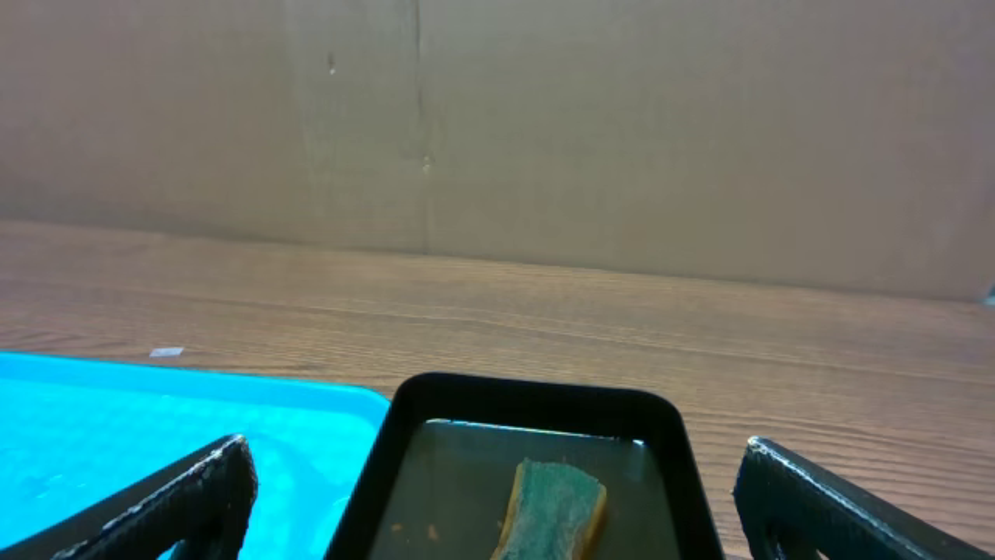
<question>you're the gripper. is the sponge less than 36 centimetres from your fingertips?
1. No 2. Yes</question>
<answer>2</answer>
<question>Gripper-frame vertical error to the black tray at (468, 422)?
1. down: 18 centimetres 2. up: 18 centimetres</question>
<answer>1</answer>
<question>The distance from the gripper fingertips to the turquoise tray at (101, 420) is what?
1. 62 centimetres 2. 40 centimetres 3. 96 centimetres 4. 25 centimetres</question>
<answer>2</answer>
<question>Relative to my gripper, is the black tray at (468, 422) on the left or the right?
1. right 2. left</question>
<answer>2</answer>
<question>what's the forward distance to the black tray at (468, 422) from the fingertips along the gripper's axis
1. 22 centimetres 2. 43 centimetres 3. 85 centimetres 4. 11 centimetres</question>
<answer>1</answer>
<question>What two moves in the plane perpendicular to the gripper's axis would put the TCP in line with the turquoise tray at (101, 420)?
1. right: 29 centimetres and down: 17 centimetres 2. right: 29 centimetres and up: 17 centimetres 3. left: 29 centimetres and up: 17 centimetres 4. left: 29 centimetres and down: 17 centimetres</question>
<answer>4</answer>
